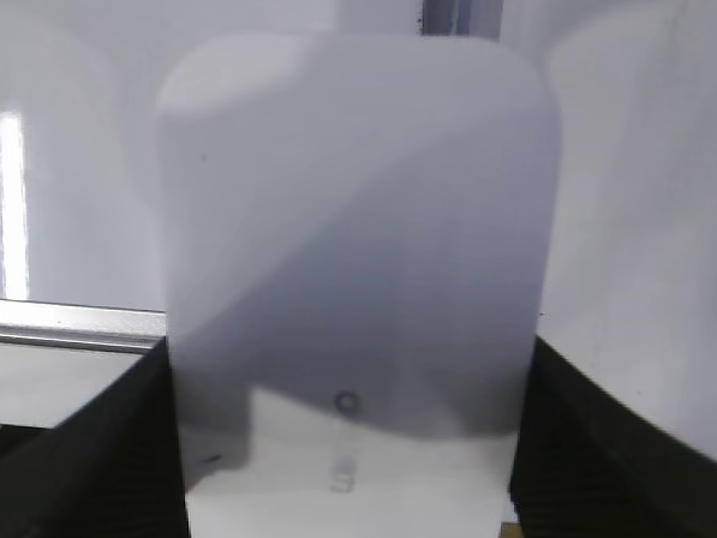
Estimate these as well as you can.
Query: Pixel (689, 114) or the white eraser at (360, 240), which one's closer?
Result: The white eraser at (360, 240).
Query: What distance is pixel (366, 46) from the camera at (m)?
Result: 0.091 m.
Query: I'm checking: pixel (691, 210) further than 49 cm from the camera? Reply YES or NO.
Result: NO.
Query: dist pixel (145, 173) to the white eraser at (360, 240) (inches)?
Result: 6.7 in.
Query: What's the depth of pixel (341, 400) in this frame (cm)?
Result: 11.2 cm.
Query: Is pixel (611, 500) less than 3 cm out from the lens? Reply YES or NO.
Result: NO.
